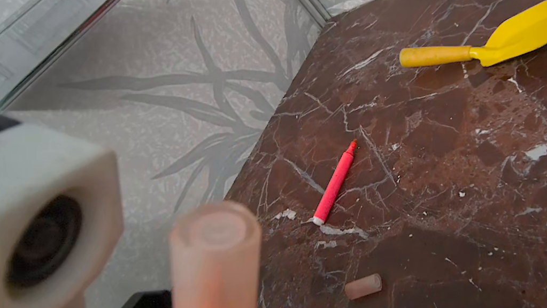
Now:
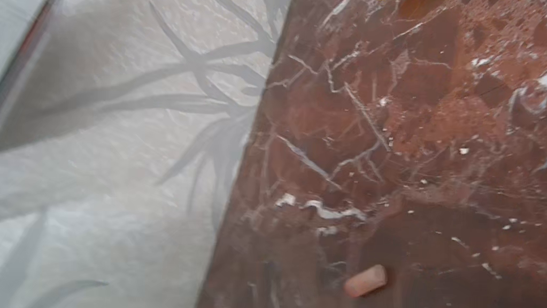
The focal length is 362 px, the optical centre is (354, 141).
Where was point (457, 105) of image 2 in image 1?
[460, 159]
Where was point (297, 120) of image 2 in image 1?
[307, 148]
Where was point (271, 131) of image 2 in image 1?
[277, 153]
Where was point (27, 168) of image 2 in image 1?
[42, 131]
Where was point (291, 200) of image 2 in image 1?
[291, 215]
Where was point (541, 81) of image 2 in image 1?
[527, 153]
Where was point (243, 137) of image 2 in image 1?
[243, 154]
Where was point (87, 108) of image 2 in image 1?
[112, 92]
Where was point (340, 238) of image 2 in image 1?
[340, 251]
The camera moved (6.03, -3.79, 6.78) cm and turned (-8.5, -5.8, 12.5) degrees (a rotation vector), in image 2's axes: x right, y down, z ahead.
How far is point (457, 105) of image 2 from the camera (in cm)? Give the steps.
Same point in image 1: (460, 159)
Lens distortion: small
Corrected for the turn = (460, 159) rotated by (8.5, 5.8, -12.5) degrees = (498, 77)
Shift in x = 498 - 457 = 41 px
Pixels from centre = 498 - 354 = 144 px
Depth = (focal length * move right - pixels from centre * move ahead) / shift = (362 * 6.03 - 144 * 6.78) / 41 = (2182.86 - 976.32) / 41 = 1206.54 / 41 = 29.4 cm
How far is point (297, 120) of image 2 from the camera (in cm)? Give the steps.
Same point in image 1: (307, 148)
Lens distortion: small
Corrected for the turn = (307, 148) rotated by (8.5, 5.8, -12.5) degrees = (340, 101)
Shift in x = 340 - 297 = 43 px
Pixels from centre = 340 - 354 = -14 px
Depth = (focal length * move right - pixels from centre * move ahead) / shift = (362 * 6.03 - (-14) * 6.78) / 43 = (2182.86 - (-94.92)) / 43 = 2277.78 / 43 = 53.0 cm
